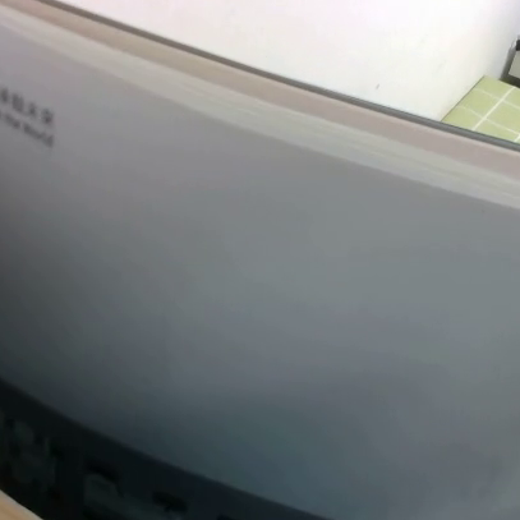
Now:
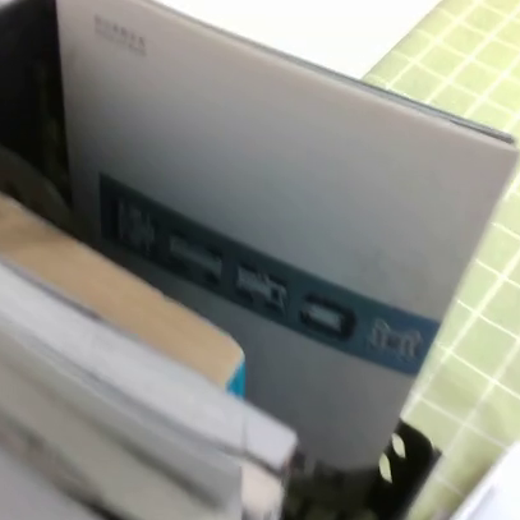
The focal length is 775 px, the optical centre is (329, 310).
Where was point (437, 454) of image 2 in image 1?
out of view
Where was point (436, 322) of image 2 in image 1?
out of view
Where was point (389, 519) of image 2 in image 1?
out of view
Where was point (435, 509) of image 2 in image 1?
out of view
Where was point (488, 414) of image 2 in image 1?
out of view
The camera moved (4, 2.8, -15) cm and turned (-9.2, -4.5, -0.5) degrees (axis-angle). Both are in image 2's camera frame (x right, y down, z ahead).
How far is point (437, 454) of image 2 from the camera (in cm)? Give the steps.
Match in image 1: out of view, so can't triangulate
Depth ~ 48.6 cm
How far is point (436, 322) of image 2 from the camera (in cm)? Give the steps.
Match in image 1: out of view, so can't triangulate
Depth ~ 37.8 cm
